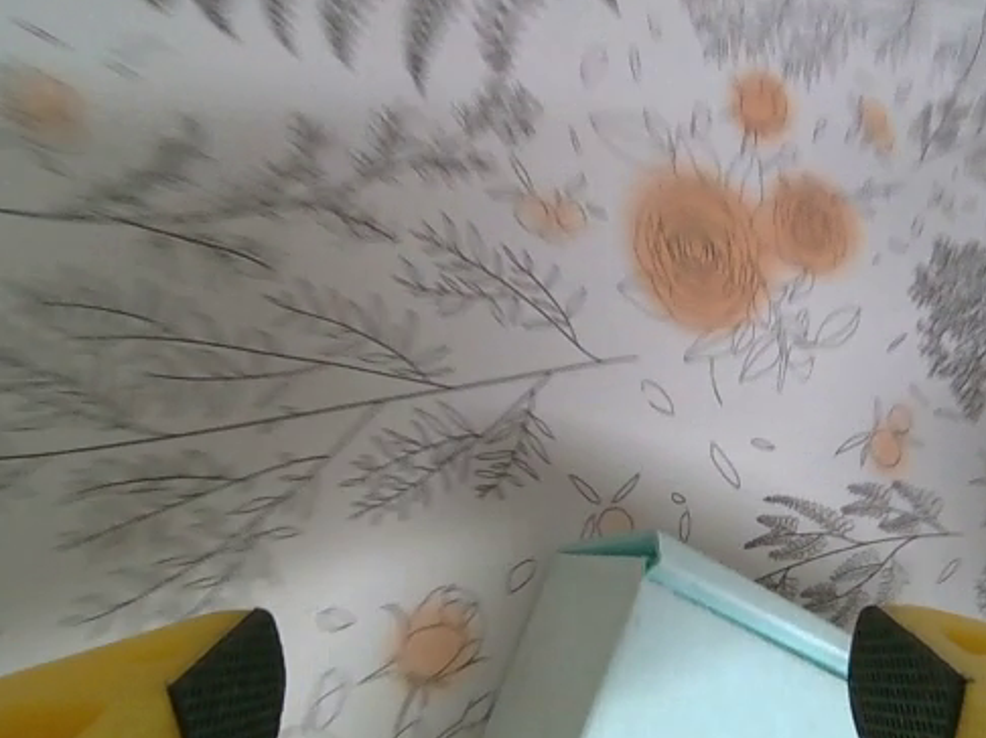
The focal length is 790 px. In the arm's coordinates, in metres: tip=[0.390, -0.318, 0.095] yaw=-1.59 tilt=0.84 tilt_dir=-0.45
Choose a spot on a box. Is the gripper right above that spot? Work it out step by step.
Box: pixel (696, 720)
Going straight down, the gripper lands at: (406, 626)
Gap right in the image: about 0.040 m
Gap up in the image: about -0.015 m
Image right, in the arm's axes = (cos(yaw), sin(yaw)) = (cos(-1.59), sin(-1.59)) = (-0.019, -1.000)
Image up, in the arm's axes = (-sin(yaw), cos(yaw)) = (1.000, -0.019)
Move = gap right * image right + gap up * image up = 0.040 * (-0.019, -1.000) + (-0.015) * (1.000, -0.019) = (-0.016, -0.040) m
Goal = tip + move = (0.390, -0.318) + (-0.016, -0.040) = (0.374, -0.358) m
Length of the move = sqrt((-0.016)^2 + (-0.040)^2) = 0.043 m
Lined up (within 0.02 m)? 0.043 >= 0.02, so no
